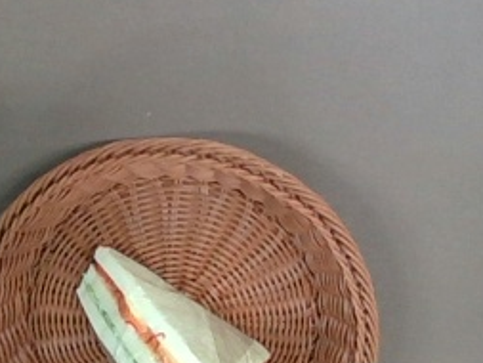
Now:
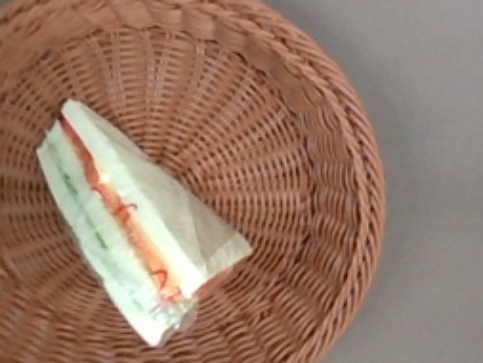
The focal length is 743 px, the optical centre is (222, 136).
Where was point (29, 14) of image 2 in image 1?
[60, 184]
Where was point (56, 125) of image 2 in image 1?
[90, 268]
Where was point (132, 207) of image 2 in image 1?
[161, 336]
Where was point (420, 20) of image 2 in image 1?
[388, 141]
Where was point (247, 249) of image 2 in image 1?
[265, 354]
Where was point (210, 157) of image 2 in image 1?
[224, 279]
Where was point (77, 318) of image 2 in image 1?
out of view
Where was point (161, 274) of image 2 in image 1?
out of view
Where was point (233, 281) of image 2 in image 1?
out of view
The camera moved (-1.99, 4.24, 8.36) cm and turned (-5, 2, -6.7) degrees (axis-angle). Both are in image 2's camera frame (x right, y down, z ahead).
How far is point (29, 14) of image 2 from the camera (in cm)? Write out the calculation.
In image 1: (60, 184)
Lens distortion: small
Without the rotation = (60, 184) rotated by (5, -2, 6.7) degrees = (32, 98)
Disparity in y = 98 - 14 = 84 px
Pixels from centre = 98 - 136 = -38 px
Depth = (focal length * move down - pixels from centre * move ahead) / disparity = (743 * 4.24 - (-38) * 8.36) / 84 = (3150.32 - (-317.68)) / 84 = 3468 / 84 = 41.3 cm
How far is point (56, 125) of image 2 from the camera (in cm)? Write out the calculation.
In image 1: (90, 268)
Lens distortion: small
Without the rotation = (90, 268) rotated by (5, -2, 6.7) degrees = (54, 185)
Disparity in y = 185 - 125 = 60 px
Pixels from centre = 185 - 136 = 49 px
Depth = (focal length * move down - pixels from centre * move ahead) / disparity = (743 * 4.24 - 49 * 8.36) / 60 = (3150.32 - 409.64) / 60 = 2740.68 / 60 = 45.7 cm
